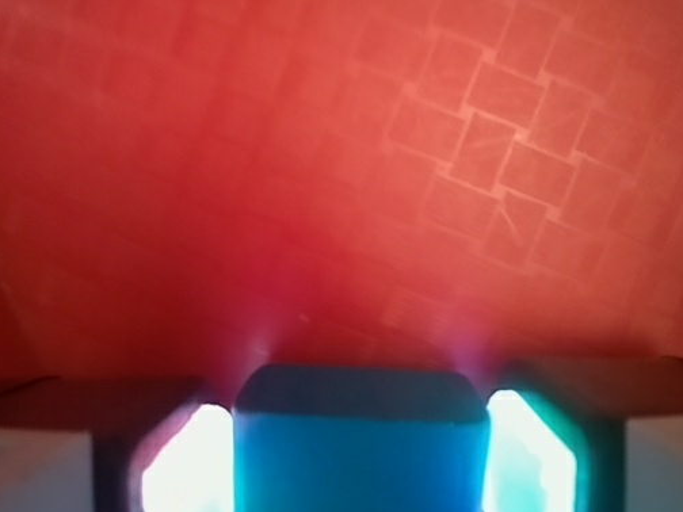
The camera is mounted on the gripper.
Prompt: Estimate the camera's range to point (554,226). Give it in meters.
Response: 0.065 m

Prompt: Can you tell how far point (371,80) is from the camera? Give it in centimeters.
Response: 6.4 cm

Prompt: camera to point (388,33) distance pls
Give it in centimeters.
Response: 6.3 cm

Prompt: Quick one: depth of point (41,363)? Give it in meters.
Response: 0.071 m

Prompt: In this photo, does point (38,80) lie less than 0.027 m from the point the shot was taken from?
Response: nope

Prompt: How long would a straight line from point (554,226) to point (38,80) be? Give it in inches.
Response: 3.2 in

